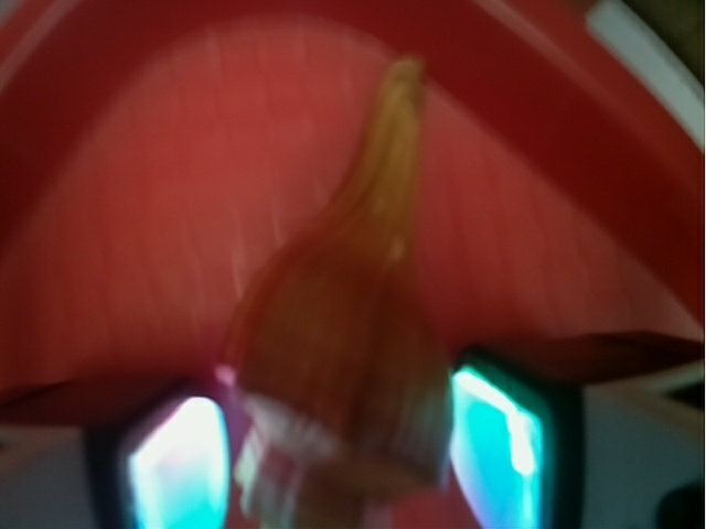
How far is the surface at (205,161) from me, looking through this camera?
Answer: approx. 8 cm
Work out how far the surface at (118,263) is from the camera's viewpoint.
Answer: approx. 7 cm
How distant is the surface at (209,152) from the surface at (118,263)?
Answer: approx. 3 cm
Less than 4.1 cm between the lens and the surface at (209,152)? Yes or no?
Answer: no
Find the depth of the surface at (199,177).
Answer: approx. 8 cm
